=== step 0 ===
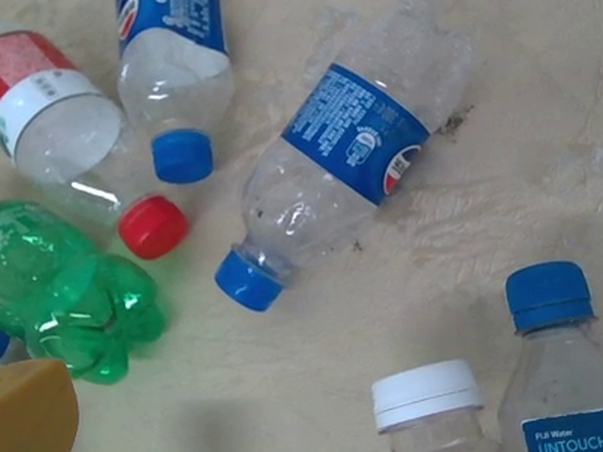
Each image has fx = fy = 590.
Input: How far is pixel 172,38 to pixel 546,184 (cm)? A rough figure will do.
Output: 20
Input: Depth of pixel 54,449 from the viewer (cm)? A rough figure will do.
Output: 10
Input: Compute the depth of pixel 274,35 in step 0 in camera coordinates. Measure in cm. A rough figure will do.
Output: 35
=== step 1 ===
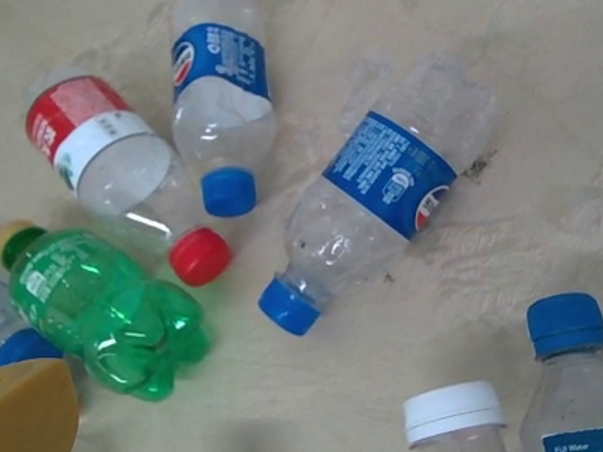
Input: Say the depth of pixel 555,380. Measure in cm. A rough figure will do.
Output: 22
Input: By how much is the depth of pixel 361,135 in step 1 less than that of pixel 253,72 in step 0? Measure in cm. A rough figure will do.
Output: 6
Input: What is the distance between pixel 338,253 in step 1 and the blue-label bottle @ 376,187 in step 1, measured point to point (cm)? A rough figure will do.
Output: 4
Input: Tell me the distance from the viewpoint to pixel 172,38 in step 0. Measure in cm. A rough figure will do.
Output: 31
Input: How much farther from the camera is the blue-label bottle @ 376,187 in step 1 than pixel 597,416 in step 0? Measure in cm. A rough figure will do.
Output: 9
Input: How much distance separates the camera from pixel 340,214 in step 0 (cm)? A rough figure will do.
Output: 26
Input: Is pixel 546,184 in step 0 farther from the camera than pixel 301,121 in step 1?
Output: nope
